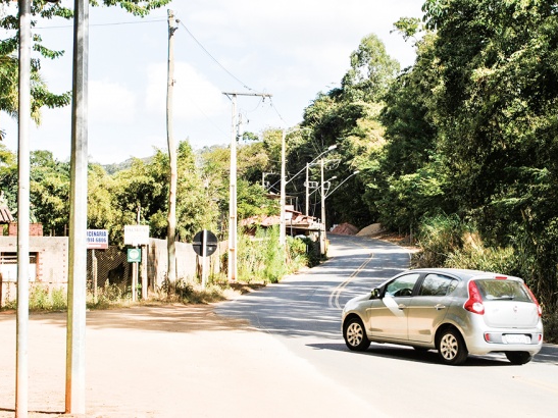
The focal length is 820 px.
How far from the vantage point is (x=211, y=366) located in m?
12.9

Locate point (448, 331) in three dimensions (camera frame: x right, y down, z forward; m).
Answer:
(2.84, 2.07, 13.67)

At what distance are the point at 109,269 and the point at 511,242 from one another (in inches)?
670

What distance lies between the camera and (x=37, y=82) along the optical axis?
19.9m

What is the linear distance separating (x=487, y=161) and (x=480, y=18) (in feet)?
15.4

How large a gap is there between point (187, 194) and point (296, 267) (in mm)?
15155

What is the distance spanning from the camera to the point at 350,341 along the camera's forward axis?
612 inches

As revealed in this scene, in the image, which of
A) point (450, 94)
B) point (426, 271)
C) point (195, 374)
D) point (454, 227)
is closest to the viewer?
point (195, 374)

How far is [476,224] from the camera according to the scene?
28006mm

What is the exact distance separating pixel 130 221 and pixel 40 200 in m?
9.81

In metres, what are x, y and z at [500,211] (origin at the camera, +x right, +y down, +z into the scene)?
(6.93, 0.08, 25.42)

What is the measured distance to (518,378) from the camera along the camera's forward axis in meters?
12.0

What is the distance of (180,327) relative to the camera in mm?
20228

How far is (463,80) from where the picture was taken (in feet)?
89.1

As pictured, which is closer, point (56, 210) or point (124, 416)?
point (124, 416)

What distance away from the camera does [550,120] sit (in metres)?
21.6

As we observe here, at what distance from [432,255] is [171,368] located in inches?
1132

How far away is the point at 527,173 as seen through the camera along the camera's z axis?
80.3 feet

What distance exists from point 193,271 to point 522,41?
19.5 meters

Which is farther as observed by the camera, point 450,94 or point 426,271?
point 450,94

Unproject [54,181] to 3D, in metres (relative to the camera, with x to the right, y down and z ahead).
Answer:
(-13.09, -1.58, 48.49)

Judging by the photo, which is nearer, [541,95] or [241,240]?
[541,95]

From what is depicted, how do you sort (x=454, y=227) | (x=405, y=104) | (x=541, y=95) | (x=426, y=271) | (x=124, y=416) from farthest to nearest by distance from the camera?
(x=405, y=104)
(x=454, y=227)
(x=541, y=95)
(x=426, y=271)
(x=124, y=416)
